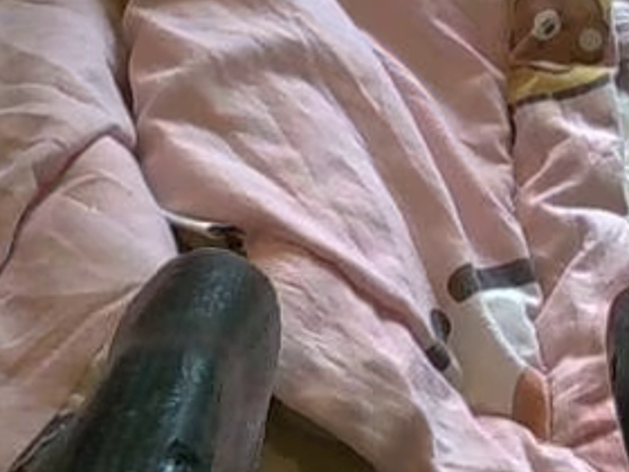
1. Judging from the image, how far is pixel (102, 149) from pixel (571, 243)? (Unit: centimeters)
17.0 centimeters.
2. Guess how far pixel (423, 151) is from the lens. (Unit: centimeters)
32.6 centimeters.
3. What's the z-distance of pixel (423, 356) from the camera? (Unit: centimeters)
27.7 centimeters.
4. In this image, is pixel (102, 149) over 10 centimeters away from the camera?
Yes.
